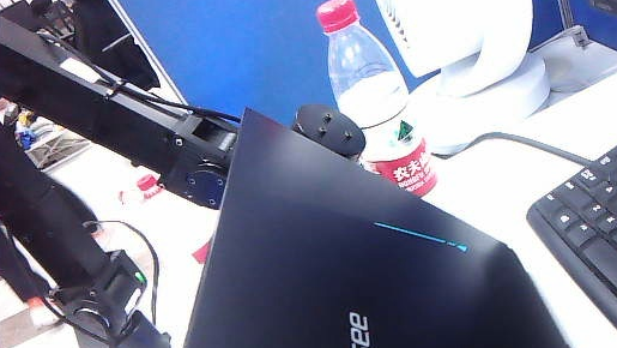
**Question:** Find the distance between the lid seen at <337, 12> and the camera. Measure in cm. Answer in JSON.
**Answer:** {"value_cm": 43.0}

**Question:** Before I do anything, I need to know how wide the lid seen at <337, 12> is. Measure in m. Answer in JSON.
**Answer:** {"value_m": 0.030}

